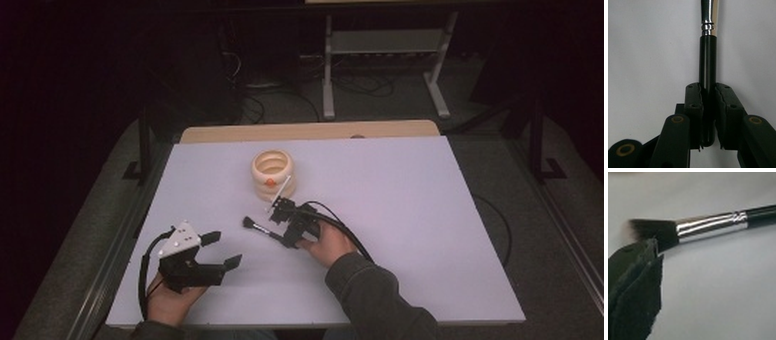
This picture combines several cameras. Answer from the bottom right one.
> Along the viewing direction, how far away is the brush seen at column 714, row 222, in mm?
Roughly 216mm.
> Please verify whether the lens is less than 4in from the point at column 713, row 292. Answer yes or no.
No
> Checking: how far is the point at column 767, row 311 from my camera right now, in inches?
Roughly 7.3in from the viewpoint.
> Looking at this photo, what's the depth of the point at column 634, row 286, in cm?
The camera is 8.5cm from the point at column 634, row 286.
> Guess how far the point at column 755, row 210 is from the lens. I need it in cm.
It's about 21.7cm away.
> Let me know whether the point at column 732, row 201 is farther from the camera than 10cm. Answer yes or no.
Yes
